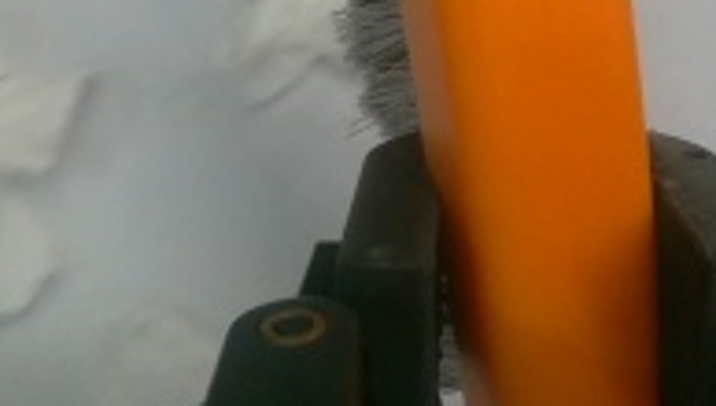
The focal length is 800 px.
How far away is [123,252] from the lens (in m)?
0.201

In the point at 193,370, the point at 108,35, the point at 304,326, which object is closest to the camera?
the point at 304,326

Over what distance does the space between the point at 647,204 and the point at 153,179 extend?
0.483ft

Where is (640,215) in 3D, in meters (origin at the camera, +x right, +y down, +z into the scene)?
(0.030, 0.001, 0.083)

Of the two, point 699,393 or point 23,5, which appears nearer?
point 699,393

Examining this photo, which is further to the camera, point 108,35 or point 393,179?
point 108,35

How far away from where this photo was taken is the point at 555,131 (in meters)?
0.081

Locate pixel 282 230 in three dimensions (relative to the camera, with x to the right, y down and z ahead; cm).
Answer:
(-1.8, 0.7, 20.3)

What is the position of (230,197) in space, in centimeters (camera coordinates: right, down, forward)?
(-3.1, -0.2, 20.6)

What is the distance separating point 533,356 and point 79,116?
157mm

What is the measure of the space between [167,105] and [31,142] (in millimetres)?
33

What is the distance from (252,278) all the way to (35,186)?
0.057m

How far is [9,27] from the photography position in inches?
8.49

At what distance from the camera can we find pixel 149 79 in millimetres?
213

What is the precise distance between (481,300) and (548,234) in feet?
0.035

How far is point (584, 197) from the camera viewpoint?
82 millimetres

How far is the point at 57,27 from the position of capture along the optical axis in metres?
0.216

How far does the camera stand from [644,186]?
0.273ft

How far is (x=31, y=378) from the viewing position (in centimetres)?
19.4

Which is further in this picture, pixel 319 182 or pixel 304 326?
pixel 319 182

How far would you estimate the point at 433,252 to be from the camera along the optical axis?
3.11 inches

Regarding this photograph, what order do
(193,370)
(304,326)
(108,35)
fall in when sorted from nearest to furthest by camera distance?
(304,326) < (193,370) < (108,35)
